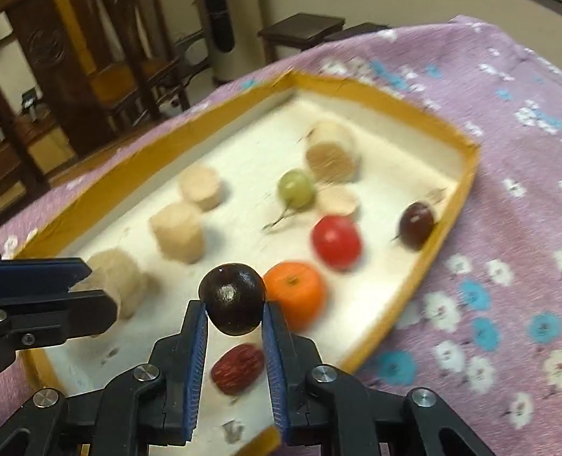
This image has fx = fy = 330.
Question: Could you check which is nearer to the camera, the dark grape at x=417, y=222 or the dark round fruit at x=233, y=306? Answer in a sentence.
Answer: Between the dark grape at x=417, y=222 and the dark round fruit at x=233, y=306, the one more in the foreground is the dark round fruit.

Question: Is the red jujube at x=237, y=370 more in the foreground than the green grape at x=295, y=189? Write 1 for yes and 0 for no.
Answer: 1

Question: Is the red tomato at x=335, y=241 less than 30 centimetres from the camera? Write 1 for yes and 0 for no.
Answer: 1

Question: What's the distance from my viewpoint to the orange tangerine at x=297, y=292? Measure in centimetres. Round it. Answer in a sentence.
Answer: The orange tangerine at x=297, y=292 lies at roughly 16 centimetres from the camera.

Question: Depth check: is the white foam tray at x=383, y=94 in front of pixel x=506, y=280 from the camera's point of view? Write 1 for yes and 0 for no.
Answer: 0

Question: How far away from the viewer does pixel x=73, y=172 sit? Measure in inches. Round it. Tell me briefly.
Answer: The camera is separated from pixel x=73, y=172 by 28 inches.

